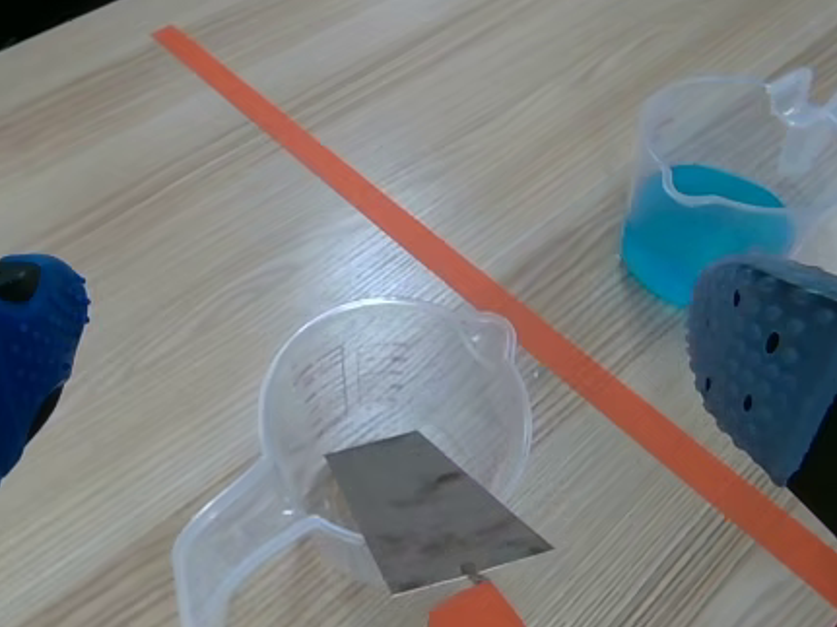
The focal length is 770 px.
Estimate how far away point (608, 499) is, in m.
0.323
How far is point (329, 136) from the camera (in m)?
0.485
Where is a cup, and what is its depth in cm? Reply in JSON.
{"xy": [379, 369], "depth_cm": 31.5}
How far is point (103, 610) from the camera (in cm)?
30.5
